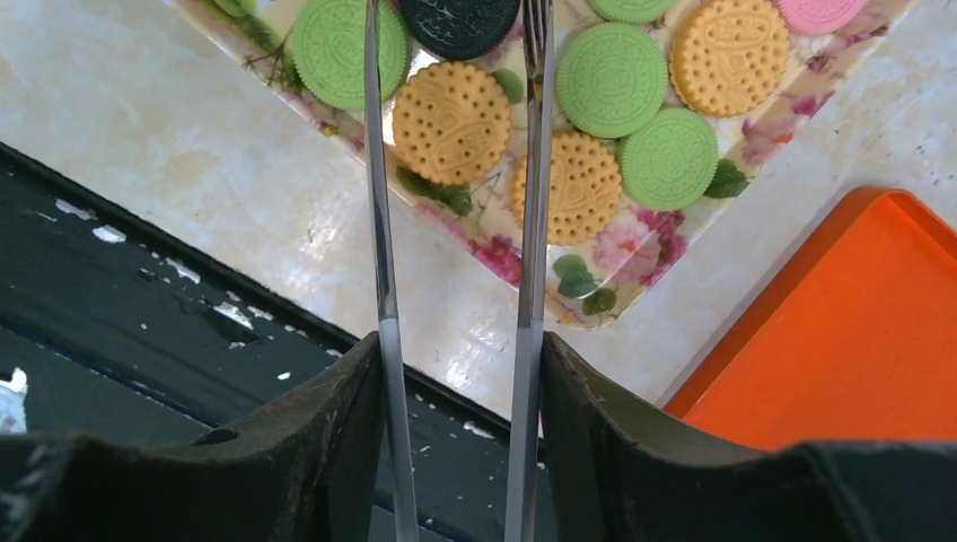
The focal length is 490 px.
[request] Placing a thin print of this photo face up on a lightbox and looking down, which side would the orange cookie at (x=729, y=47) appear on: right or left? Format: JSON
[reply] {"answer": "right"}
[request] Which way should the green cookie at (x=669, y=151) slide to get farther from the centre of the photo, right or left? Format: JSON
[reply] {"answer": "right"}
[request] If a level laser beam moves downward across the image from its top, which of the orange cookie at (x=729, y=47) or the green cookie at (x=669, y=151) does it cross first? Format: JSON
[reply] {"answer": "the orange cookie"}
